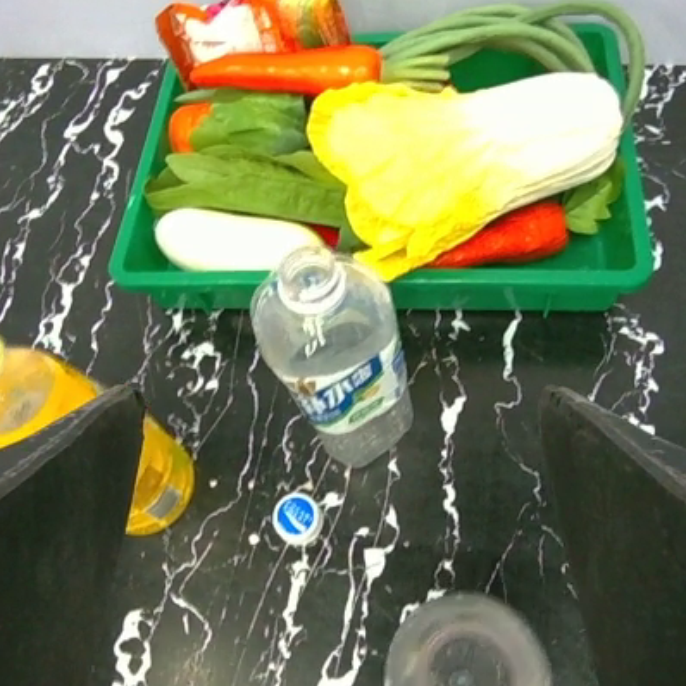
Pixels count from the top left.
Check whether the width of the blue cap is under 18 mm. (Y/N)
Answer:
N
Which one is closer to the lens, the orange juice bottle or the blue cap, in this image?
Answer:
The orange juice bottle
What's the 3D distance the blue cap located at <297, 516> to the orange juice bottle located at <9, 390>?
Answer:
199 mm
